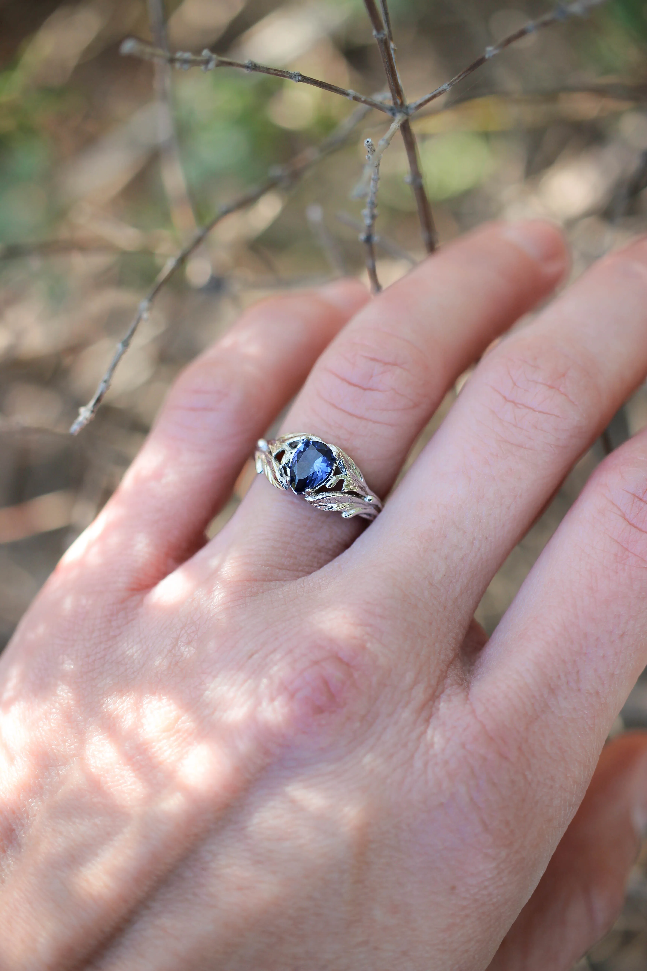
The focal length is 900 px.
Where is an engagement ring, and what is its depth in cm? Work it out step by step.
Location: (317, 475)
Endpoints: (257, 442), (381, 509)
Span in the image = √((381 − 257)² + (509 − 442)²) = 141 px
Physical span ≈ 2.0 cm
Depth = focal length × physical span ÷ span in the image = 900 × 2.0 ÷ 141 = 12.8 cm
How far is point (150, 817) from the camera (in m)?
0.116
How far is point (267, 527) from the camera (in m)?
0.131
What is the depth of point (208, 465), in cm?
14.2
